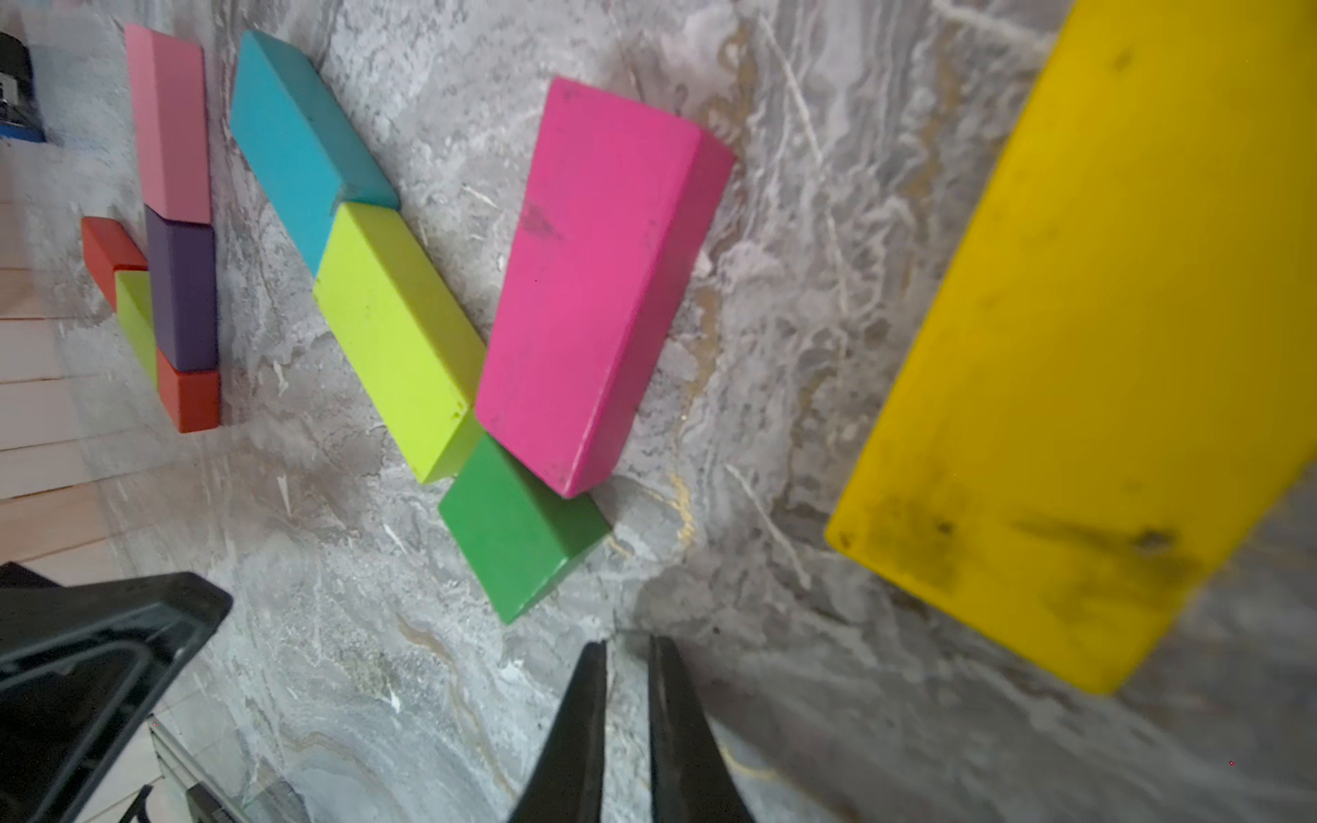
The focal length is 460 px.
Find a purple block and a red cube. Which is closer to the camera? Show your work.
Purple block: at (181, 292), depth ≈ 19.4 cm
Red cube: at (189, 399), depth ≈ 21.4 cm
Depths: 19.4 < 21.4
Answer: purple block
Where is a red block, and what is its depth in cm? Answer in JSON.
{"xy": [111, 253], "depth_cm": 24.5}
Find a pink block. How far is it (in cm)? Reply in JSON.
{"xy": [171, 122], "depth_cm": 17.2}
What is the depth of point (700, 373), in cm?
8.3
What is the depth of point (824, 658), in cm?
7.9
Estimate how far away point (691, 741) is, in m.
0.07
